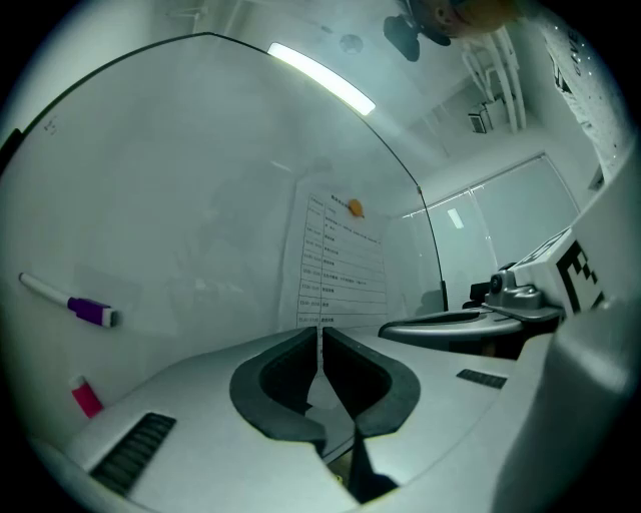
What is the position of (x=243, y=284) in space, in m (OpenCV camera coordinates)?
(-0.068, 0.026, 0.125)

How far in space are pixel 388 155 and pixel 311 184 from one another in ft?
1.772

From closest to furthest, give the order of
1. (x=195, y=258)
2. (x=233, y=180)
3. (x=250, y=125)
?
(x=195, y=258), (x=233, y=180), (x=250, y=125)

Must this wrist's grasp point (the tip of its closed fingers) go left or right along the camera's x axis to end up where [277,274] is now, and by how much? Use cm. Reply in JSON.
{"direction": "left", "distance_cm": 5.0}

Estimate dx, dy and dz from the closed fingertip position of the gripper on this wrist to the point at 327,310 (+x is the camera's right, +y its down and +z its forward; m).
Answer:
(-0.001, 0.011, 0.060)

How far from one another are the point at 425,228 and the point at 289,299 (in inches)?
26.87

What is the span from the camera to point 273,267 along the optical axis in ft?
0.478

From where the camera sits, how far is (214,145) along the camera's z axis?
0.425 feet

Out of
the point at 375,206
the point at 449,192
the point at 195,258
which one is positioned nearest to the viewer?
the point at 195,258

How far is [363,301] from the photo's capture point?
0.210 m

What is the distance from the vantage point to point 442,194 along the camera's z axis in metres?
1.445

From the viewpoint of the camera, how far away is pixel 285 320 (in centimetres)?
13.9

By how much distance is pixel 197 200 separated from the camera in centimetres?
11.4

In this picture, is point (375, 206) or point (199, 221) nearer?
point (199, 221)

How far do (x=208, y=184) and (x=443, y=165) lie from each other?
7.920 ft

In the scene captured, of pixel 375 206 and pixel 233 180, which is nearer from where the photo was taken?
pixel 233 180

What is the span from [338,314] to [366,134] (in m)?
0.572

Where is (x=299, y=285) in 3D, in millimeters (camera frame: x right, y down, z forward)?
(-22, 32, 157)

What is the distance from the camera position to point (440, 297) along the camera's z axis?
551 millimetres

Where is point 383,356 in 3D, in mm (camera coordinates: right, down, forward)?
(30, 49, 63)

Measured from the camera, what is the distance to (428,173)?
5.290ft

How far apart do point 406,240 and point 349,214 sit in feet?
0.773

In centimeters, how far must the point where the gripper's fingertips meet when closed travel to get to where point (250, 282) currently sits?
7.9

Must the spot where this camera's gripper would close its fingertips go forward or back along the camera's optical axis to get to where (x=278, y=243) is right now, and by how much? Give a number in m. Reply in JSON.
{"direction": "forward", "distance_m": 0.044}

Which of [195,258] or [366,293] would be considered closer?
[195,258]

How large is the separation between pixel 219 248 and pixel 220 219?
0.028 m

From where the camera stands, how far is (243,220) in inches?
5.41
